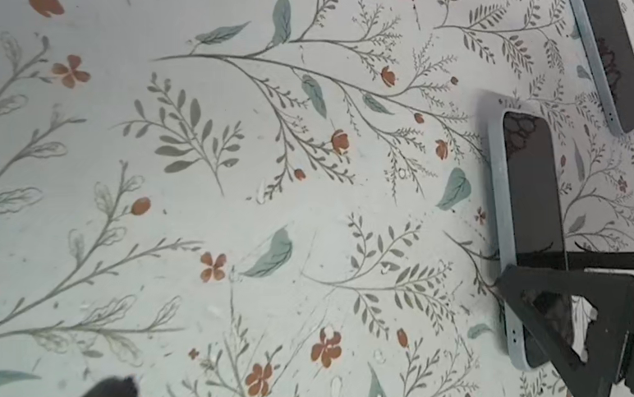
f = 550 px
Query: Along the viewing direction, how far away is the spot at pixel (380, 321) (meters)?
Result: Roughly 0.292 meters from the viewpoint.
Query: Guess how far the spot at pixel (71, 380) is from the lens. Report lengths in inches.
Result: It's 8.7 inches away.
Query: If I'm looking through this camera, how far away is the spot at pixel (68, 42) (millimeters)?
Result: About 226 millimeters.
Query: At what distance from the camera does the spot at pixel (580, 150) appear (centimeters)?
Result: It's 40.9 centimeters away.
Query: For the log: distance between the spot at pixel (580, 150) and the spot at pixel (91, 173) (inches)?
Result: I'd say 13.5 inches.
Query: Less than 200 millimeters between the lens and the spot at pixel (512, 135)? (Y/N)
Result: N
